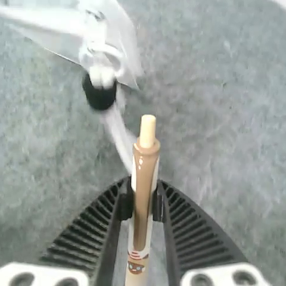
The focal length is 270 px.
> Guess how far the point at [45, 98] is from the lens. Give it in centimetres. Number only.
32.2
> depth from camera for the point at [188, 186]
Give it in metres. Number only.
0.280
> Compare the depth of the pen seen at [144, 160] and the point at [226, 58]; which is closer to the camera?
pen seen at [144, 160]
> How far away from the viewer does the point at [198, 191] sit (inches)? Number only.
10.9
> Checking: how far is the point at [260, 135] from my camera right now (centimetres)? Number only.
30.5
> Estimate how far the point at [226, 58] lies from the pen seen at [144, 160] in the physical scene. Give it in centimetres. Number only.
29.2
